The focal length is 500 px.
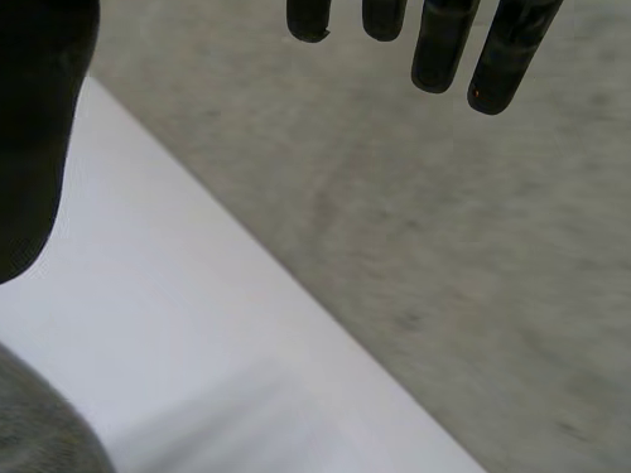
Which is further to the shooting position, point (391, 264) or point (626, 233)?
point (391, 264)

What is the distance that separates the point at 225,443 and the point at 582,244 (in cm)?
42.6

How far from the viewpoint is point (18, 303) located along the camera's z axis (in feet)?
1.274

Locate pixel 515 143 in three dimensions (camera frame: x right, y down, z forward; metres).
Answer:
(0.229, -0.108, 0.579)

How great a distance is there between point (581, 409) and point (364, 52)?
1.628 feet

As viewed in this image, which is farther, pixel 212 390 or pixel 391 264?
pixel 391 264

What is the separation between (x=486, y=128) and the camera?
0.592m

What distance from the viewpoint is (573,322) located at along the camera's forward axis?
568 millimetres

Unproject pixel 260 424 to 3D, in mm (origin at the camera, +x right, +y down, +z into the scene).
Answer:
(-48, 164, 439)

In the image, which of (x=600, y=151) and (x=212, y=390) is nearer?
(x=212, y=390)

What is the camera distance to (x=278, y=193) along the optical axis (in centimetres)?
71.9

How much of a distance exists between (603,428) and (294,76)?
568mm

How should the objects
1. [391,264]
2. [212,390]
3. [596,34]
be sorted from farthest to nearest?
1. [391,264]
2. [596,34]
3. [212,390]

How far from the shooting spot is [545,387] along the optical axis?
23.08 inches

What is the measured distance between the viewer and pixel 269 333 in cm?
56.4

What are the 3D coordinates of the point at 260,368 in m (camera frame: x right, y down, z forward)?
(-0.056, 0.133, 0.503)

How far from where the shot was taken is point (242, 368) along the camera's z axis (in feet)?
1.589

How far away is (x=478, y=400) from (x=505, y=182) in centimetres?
26.4

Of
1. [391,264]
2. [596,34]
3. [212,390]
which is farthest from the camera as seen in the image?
[391,264]

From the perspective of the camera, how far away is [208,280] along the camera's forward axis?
572 mm

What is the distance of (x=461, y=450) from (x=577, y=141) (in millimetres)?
385

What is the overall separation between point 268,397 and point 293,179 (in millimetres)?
329

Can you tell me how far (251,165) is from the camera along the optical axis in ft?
2.411
